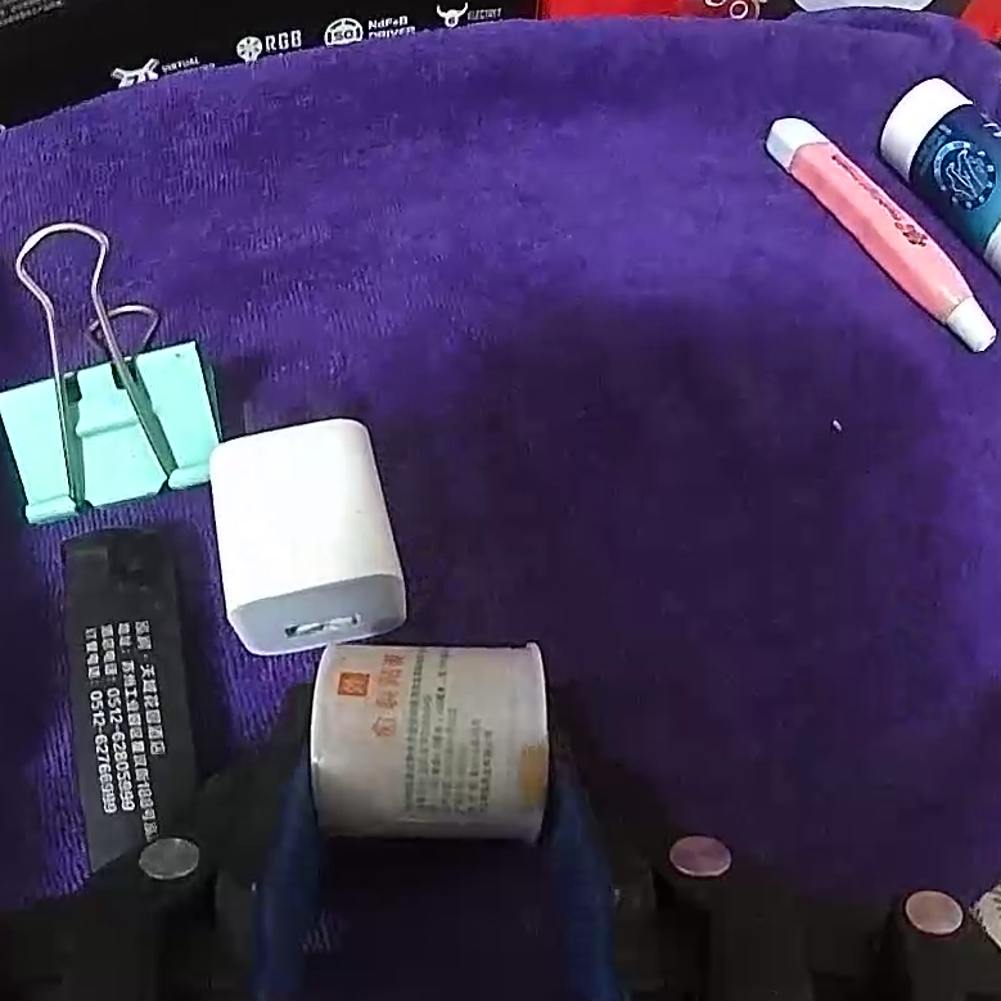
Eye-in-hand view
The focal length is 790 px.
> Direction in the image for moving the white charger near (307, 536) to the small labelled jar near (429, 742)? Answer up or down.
down
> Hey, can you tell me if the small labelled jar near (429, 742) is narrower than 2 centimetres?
No
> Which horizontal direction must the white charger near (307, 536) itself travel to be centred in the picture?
right
